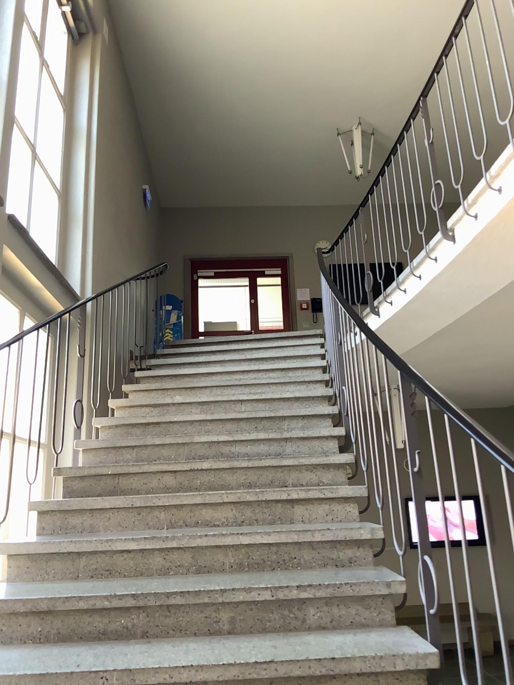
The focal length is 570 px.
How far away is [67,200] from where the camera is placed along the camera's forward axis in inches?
184

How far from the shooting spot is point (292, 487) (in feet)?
9.51

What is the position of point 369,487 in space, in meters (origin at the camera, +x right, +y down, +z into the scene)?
(0.54, 0.73, 2.73)

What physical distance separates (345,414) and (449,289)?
1.17m

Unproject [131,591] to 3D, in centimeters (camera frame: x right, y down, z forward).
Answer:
(-45, 92, 204)

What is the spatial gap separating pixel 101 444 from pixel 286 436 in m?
1.15

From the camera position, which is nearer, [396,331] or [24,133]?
[24,133]

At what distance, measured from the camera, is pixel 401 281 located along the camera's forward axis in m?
4.21

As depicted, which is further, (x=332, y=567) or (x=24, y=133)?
(x=24, y=133)

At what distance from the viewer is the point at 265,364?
4723 mm

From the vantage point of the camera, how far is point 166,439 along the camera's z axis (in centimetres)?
359

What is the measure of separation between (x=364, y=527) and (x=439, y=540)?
1.90 ft

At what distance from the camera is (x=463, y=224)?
3.24 m

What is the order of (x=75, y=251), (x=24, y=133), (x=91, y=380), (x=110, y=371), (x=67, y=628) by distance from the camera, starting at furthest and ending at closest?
1. (x=75, y=251)
2. (x=110, y=371)
3. (x=91, y=380)
4. (x=24, y=133)
5. (x=67, y=628)

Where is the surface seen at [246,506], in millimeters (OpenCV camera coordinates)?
(-45, 805, 2689)

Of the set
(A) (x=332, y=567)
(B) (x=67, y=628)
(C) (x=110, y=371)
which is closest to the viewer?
(B) (x=67, y=628)

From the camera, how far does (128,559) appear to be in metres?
2.34

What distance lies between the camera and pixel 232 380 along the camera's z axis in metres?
4.42

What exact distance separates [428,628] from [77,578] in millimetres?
1373

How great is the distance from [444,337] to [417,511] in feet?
9.48

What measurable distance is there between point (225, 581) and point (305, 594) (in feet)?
1.01

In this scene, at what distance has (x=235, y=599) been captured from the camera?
6.63ft

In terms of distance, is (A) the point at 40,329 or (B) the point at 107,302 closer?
(A) the point at 40,329
